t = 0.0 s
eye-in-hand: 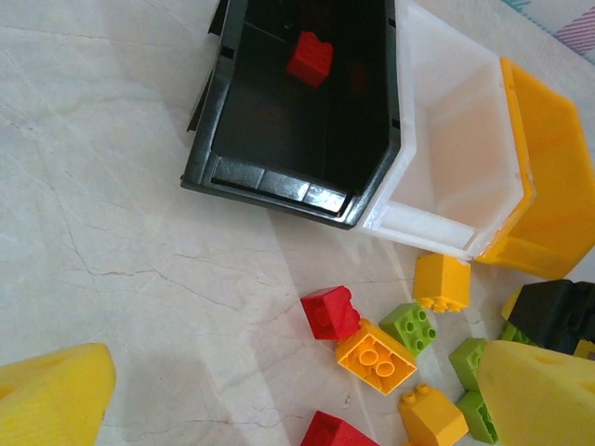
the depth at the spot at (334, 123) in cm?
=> The camera is 29.8 cm from the spot at (334, 123).
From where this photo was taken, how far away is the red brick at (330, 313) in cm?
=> The depth is 23.7 cm.
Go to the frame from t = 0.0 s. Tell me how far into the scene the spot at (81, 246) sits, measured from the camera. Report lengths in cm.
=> Roughly 21.0 cm from the viewpoint.
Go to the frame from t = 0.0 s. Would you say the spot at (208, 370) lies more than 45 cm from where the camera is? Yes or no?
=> No.
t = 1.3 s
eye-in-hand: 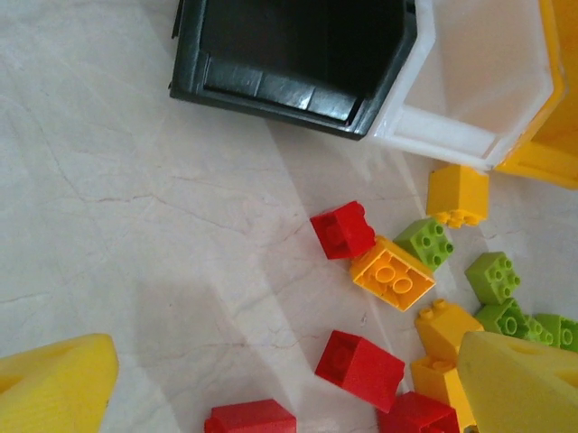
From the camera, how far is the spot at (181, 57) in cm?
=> 17.2 cm, roughly.
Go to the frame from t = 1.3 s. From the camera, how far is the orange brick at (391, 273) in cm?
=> 23.3 cm from the camera.
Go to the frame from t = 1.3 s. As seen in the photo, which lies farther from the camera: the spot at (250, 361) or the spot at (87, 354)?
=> Farther: the spot at (250, 361)
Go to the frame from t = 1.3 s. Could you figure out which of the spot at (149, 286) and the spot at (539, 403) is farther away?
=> The spot at (149, 286) is the more distant one.
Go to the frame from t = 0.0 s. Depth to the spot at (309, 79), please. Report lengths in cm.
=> That's 31.0 cm.
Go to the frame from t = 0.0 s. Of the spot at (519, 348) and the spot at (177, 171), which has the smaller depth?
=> The spot at (519, 348), by the look of it.
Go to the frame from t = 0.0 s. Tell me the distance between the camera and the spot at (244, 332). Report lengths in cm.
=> The spot at (244, 332) sits about 24.1 cm away.
